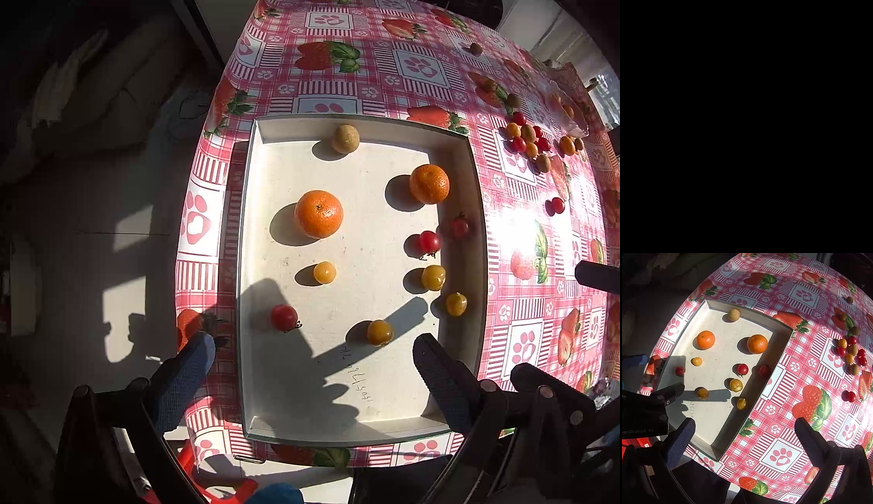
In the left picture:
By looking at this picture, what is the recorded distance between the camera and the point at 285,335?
20.7 cm

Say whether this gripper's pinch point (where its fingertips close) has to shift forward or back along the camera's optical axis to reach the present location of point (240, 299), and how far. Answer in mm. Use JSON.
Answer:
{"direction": "forward", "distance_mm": 52}

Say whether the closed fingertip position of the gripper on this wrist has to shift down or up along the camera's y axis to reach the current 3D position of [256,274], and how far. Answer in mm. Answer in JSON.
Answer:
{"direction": "up", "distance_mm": 25}

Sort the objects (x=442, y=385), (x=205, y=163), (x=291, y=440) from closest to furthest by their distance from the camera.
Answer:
1. (x=442, y=385)
2. (x=291, y=440)
3. (x=205, y=163)

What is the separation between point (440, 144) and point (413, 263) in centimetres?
13.2

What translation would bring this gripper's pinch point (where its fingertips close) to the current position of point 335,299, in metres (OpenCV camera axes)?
(0.021, -0.004, 0.076)

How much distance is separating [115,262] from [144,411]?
3.753 ft

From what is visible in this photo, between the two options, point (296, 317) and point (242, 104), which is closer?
point (296, 317)

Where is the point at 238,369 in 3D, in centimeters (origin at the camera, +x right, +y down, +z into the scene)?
(-6.0, 8.5, 17.5)

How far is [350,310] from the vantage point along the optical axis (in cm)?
20.6

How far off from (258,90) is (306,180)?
142 millimetres

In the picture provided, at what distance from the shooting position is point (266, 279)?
8.31 inches

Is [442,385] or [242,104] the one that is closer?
[442,385]

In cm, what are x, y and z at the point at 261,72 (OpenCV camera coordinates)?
(-6.5, -24.3, 22.5)

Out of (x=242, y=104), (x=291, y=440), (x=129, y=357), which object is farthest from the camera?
(x=129, y=357)

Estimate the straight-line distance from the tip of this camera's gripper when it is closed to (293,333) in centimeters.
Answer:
8.2

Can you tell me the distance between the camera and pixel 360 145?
0.216 m

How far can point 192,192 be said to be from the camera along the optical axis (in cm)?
18.4

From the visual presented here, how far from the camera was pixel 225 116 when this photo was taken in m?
0.207

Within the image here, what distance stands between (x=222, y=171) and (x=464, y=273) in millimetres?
259

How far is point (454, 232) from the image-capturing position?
0.640 ft

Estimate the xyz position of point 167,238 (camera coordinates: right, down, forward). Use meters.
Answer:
(-0.568, -0.104, 0.809)

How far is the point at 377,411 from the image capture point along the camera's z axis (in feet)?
0.651

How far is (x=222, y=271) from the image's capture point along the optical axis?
0.691 ft

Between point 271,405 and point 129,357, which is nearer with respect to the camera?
point 271,405

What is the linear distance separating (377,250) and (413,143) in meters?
0.123

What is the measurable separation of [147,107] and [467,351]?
1311 millimetres
